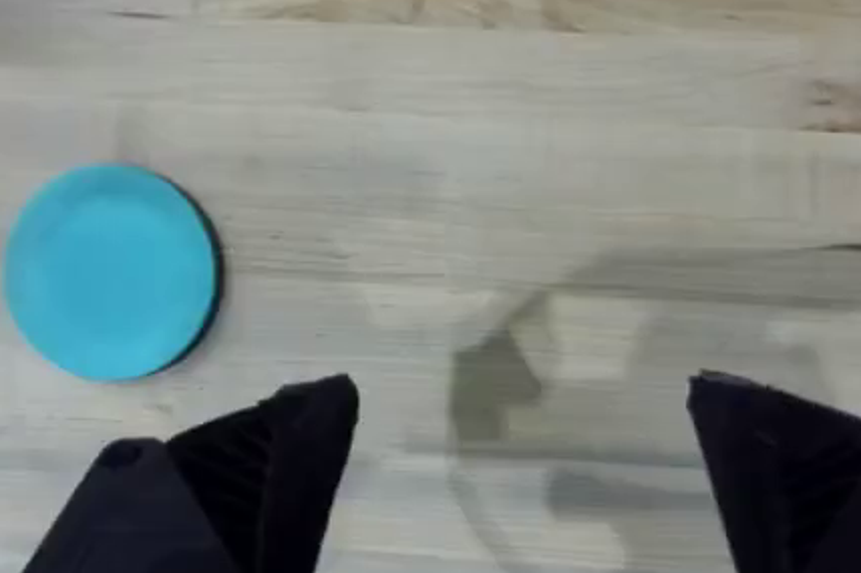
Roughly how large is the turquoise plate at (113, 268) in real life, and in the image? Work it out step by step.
Real size ≈ 12.0 cm
Edges: (3, 272), (222, 272)
Size in pixels = 222 - 3 = 219 px
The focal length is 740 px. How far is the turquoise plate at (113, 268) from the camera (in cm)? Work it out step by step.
Distance from the camera = focal length × real size / size in pixels = 740 × 12.0 / 219 = 40.5 cm
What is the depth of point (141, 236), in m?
0.391
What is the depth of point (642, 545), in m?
0.390
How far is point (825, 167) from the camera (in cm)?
37.7
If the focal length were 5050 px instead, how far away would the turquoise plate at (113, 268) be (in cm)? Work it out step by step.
Distance from the camera = focal length × real size / size in pixels = 5050 × 12.0 / 219 = 276.7 cm
